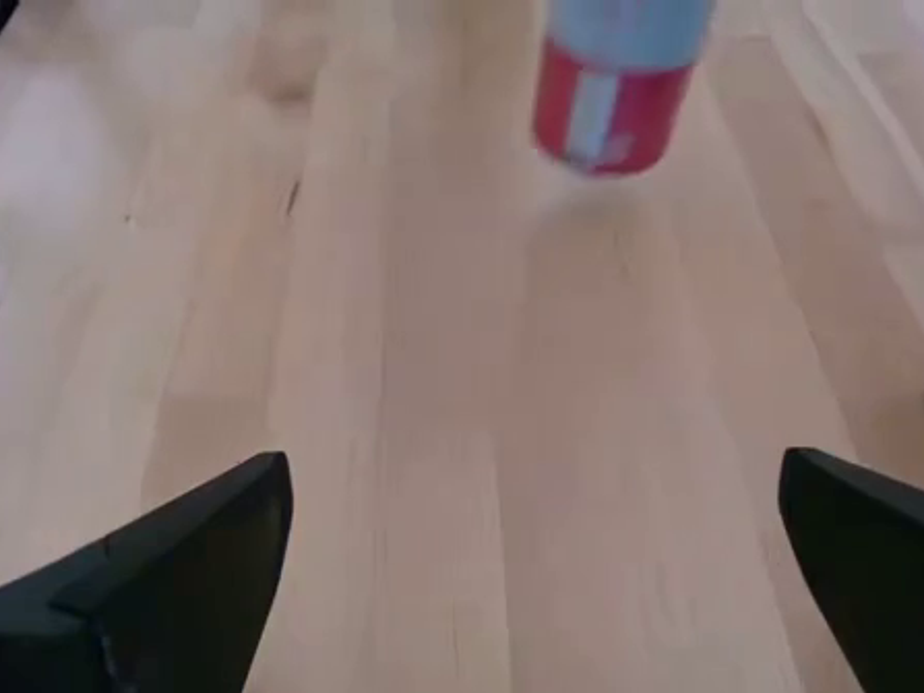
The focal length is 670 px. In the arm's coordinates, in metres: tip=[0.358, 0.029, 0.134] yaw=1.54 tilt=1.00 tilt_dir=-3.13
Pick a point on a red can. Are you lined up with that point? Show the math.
Red can: pixel (625, 44)
Spot straight below the gripper: (527, 669)
Offset right in the picture ≈ 0.047 m
Offset up in the picture ≈ 0.207 m
Picture right, in the arm's axes = (cos(yaw), sin(yaw)) = (cos(1.54), sin(1.54)) = (0.031, 1.000)
Picture up, in the arm's axes = (-sin(yaw), cos(yaw)) = (-1.000, 0.031)
Move = offset right · picture right + offset up · picture up = 0.047 · (0.031, 1.000) + 0.207 · (-1.000, 0.031) = (-0.206, 0.053) m
Target = tip + move = (0.358, 0.029) + (-0.206, 0.053) = (0.152, 0.082) m
Distance to move = √((-0.206)² + 0.053²) = 0.213 m
Lined up (within 0.02 m)? 0.213 ≥ 0.02, so no
